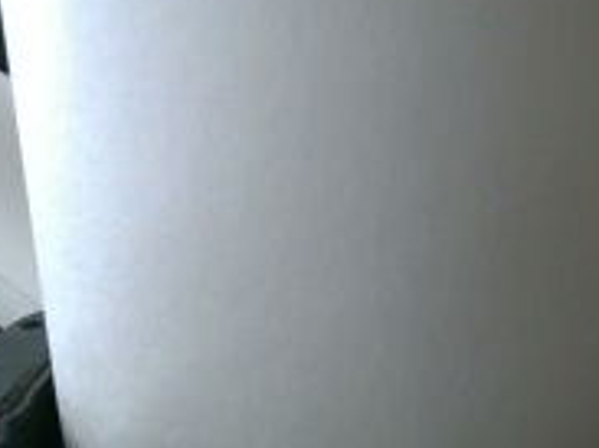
Can you measure the point at (40, 335) to the point at (93, 433)? (in inches)
Estimated: 0.9 in.
Find the distance between the point at (40, 335) and the camera. (in inches)
Roughly 3.5 in.
Checking: how far is the point at (410, 152) from my camera right now? (in inches)
The depth is 2.1 in.
